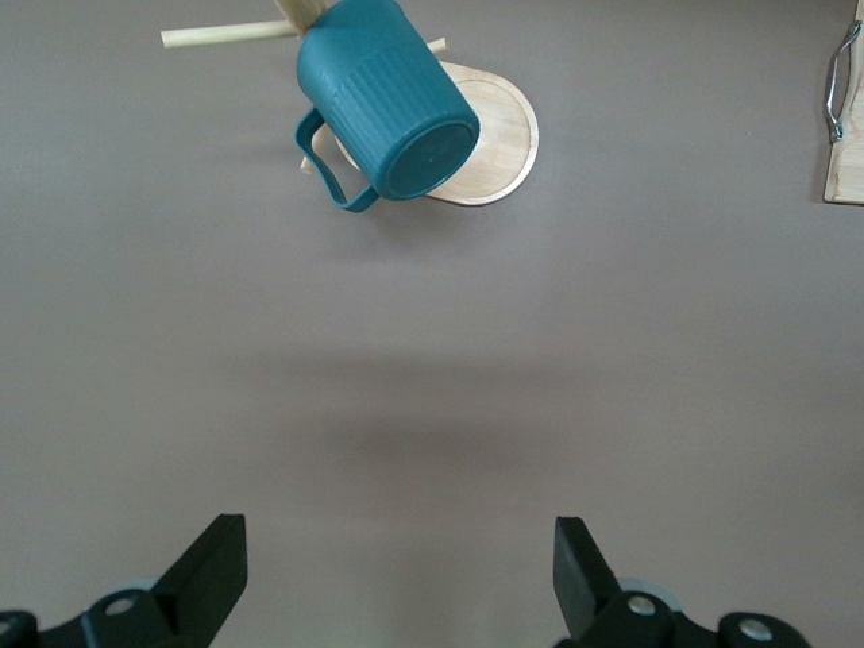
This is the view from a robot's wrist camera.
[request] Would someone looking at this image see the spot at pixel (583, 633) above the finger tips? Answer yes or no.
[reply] No
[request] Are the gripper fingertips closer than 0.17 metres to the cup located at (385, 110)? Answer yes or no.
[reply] No
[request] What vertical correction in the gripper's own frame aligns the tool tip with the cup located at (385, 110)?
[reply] Up by 0.173 metres
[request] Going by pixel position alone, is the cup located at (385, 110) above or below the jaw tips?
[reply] Above
